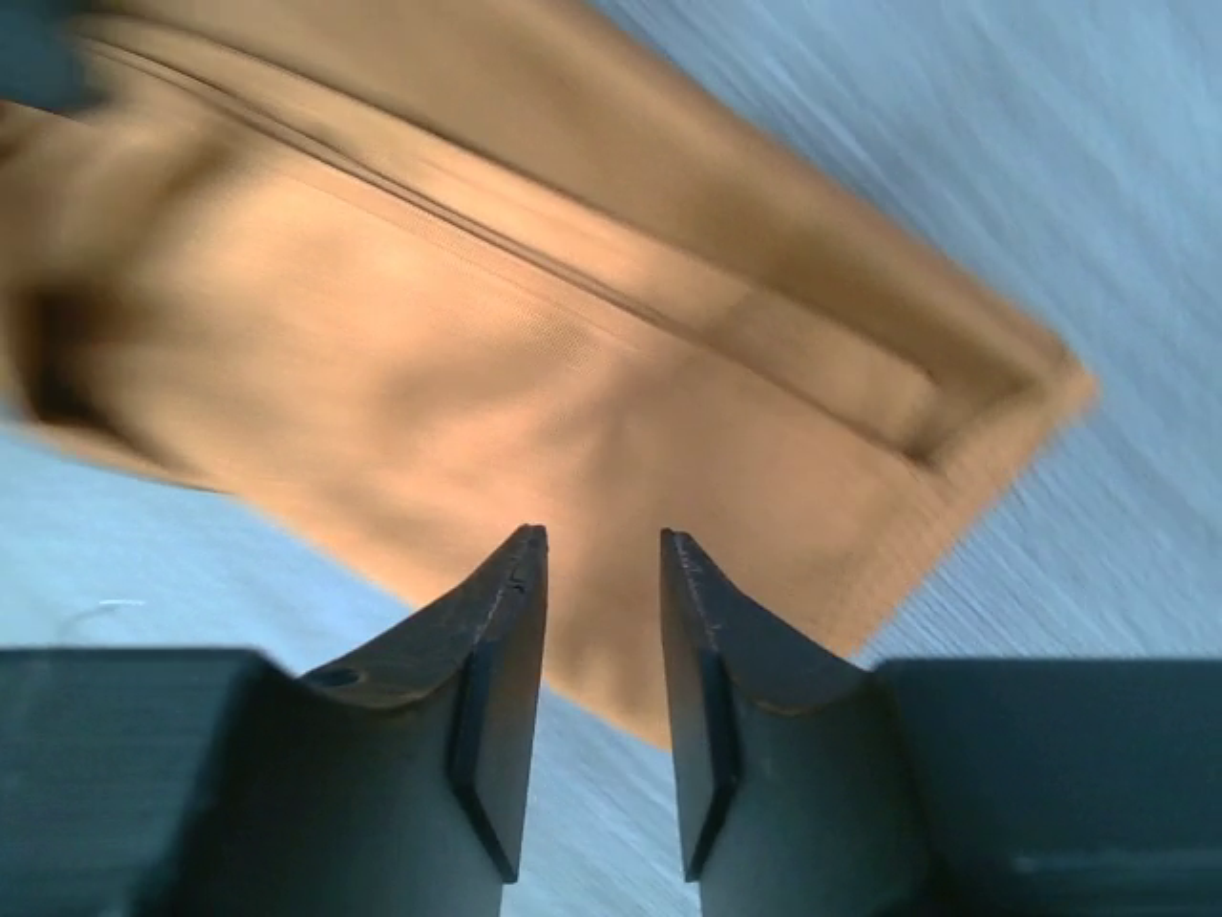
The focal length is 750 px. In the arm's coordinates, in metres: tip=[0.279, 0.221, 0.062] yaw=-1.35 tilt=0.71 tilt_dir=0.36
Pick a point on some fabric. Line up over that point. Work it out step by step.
Fabric: pixel (422, 277)
Going straight down, the gripper lands at: (624, 499)
Error right in the image ≈ -0.050 m
Error up in the image ≈ 0.055 m
Image right, in the arm's axes = (cos(yaw), sin(yaw)) = (cos(-1.35), sin(-1.35)) = (0.219, -0.976)
Image up, in the arm's axes = (-sin(yaw), cos(yaw)) = (0.976, 0.219)
Move = error right × image right + error up × image up = -0.050 × (0.219, -0.976) + 0.055 × (0.976, 0.219) = (0.043, 0.061) m
New position = tip + move = (0.279, 0.221) + (0.043, 0.061) = (0.322, 0.282) m
Length of the move = √(0.043² + 0.061²) = 0.075 m
Lined up before the move (within 0.02 m)? 0.075 ≥ 0.02, so no
